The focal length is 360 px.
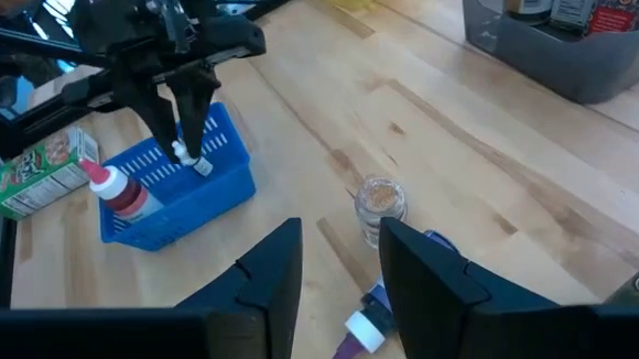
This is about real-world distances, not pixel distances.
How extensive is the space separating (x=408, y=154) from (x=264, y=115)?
0.192 m

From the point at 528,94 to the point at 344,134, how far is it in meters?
0.192

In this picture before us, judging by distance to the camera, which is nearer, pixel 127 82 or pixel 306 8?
pixel 127 82

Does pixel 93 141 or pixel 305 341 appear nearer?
pixel 305 341

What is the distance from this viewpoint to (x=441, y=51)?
1.433ft

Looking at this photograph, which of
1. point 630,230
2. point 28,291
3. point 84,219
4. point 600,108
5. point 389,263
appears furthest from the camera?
point 84,219

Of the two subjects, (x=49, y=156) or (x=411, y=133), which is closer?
(x=411, y=133)

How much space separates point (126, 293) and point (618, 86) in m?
0.496

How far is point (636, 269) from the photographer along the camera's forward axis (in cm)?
25.1

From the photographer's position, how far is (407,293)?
0.084m

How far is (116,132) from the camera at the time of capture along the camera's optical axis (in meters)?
0.517

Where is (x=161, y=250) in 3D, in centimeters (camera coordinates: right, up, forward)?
(-16.3, -7.3, 36.6)

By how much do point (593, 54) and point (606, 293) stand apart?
19.3 centimetres

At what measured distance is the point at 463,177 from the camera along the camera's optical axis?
1.077 ft

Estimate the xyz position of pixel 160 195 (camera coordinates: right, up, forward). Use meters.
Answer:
(-0.184, -0.018, 0.411)

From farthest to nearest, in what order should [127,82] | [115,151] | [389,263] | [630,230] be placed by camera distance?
[115,151], [127,82], [630,230], [389,263]

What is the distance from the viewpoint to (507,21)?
1.170 feet

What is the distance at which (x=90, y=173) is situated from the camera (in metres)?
0.296

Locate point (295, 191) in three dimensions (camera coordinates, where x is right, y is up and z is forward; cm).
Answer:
(-2.4, -1.2, 36.8)

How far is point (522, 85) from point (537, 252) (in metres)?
0.190

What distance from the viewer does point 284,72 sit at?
0.495 m

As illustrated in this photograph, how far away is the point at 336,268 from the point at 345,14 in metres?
0.403

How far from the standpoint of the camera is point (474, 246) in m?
0.289
